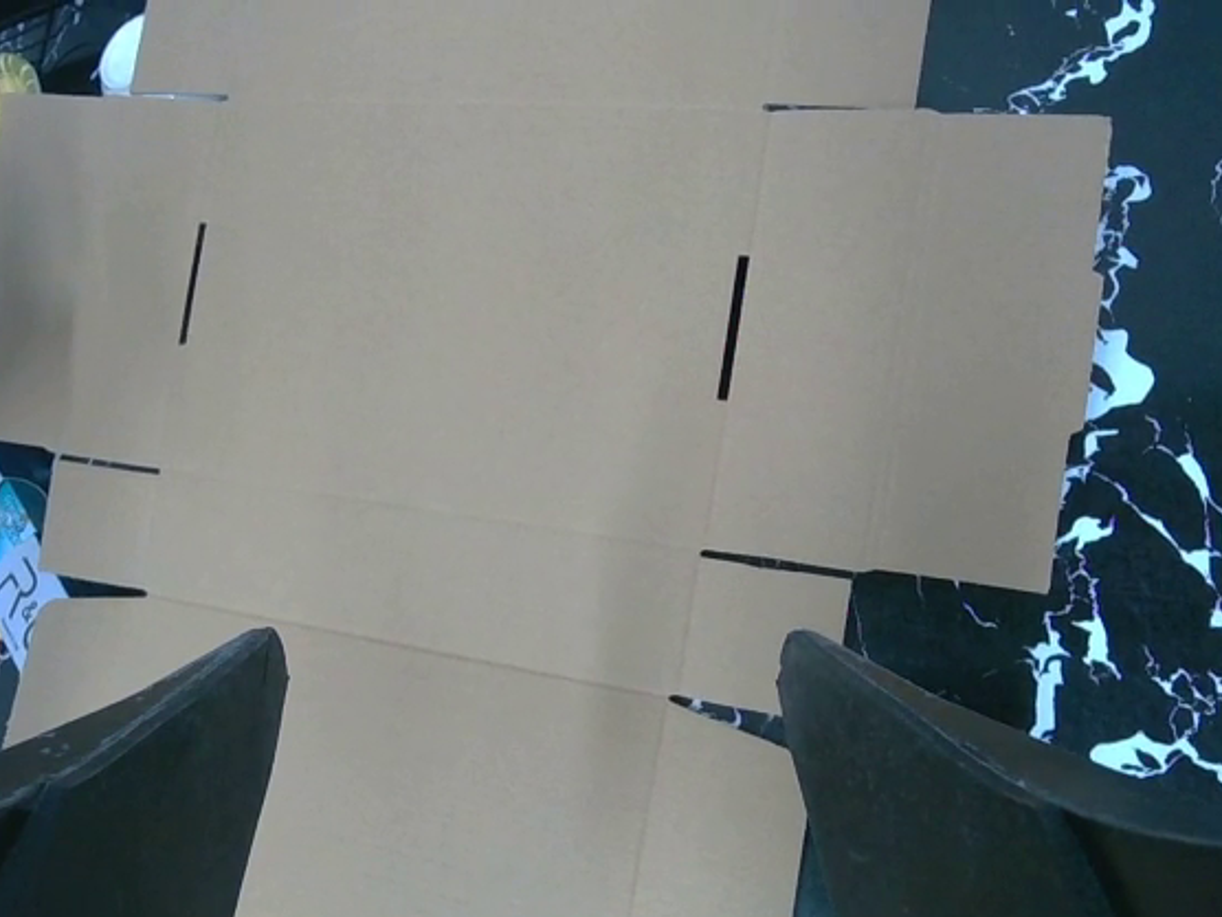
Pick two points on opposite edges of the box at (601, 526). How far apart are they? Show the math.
Actual span ~ 43.9 cm
Opposite edges: (47, 526), (1053, 526)
Span in pixels = 1053 - 47 = 1006 px
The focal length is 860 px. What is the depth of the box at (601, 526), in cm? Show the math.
Depth = focal length * actual span / span in pixels = 860 * 43.9 / 1006 = 37.5 cm
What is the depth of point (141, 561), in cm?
40.5
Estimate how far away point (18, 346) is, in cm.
42.5
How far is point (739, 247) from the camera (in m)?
0.36
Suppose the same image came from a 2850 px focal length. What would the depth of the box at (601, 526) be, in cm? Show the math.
Depth = focal length * actual span / span in pixels = 2850 * 43.9 / 1006 = 124.4 cm
